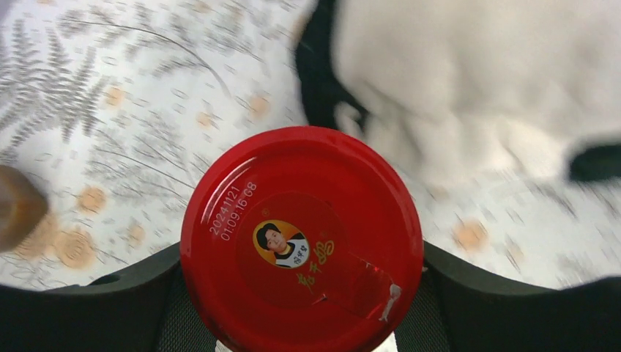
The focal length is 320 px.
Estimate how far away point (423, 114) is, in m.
0.176
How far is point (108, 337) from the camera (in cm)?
5.7
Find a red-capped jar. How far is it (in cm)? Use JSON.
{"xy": [302, 238], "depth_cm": 8.3}
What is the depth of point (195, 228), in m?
0.084
